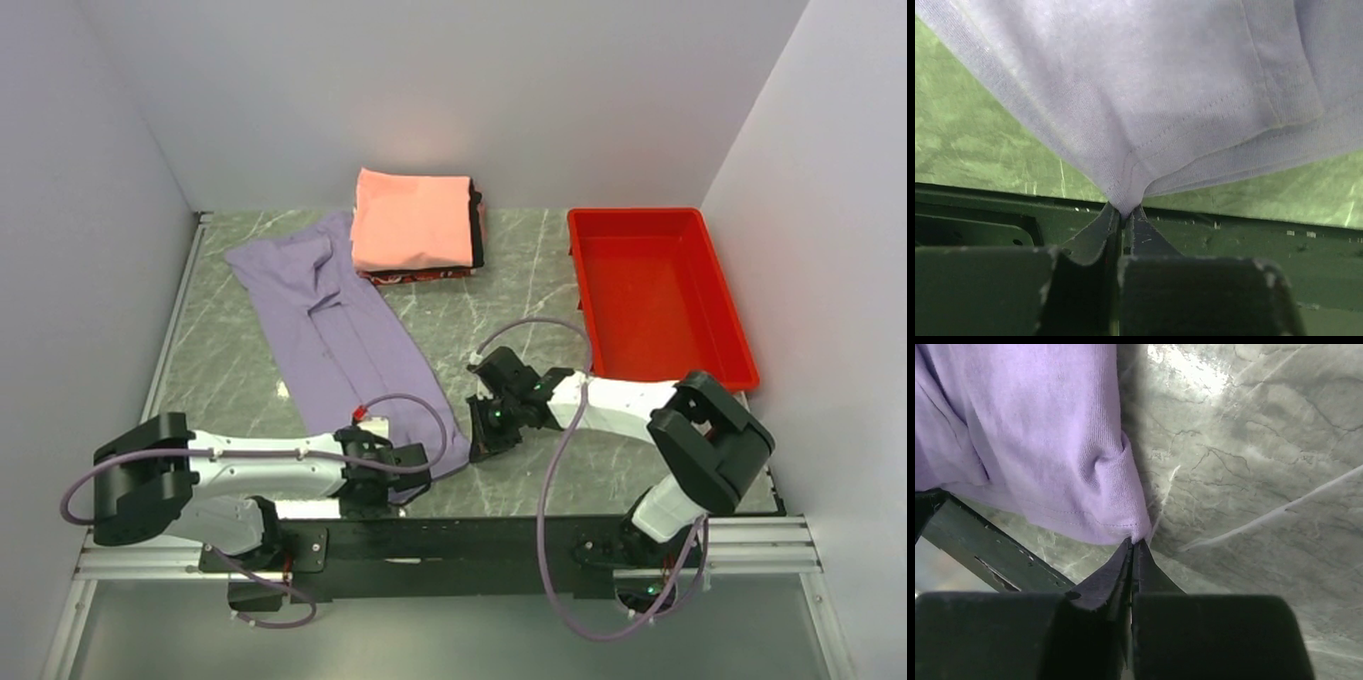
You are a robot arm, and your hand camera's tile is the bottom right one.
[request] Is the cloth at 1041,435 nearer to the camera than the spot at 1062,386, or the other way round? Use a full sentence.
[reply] The spot at 1062,386 and the cloth at 1041,435 differ in depth, and the closer of them is the spot at 1062,386.
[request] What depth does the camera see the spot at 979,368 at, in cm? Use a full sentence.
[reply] Relative to the camera, the spot at 979,368 sits at a depth of 12.9 centimeters.
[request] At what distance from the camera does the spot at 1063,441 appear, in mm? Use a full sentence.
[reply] The spot at 1063,441 lies at roughly 130 millimeters from the camera.
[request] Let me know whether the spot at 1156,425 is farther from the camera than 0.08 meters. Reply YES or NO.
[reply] YES
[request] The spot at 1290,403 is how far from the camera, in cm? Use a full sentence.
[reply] The z-distance from the camera to the spot at 1290,403 is 8.5 centimeters.
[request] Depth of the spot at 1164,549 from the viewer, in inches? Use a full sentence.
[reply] In camera coordinates, the spot at 1164,549 has a depth of 5.9 inches.
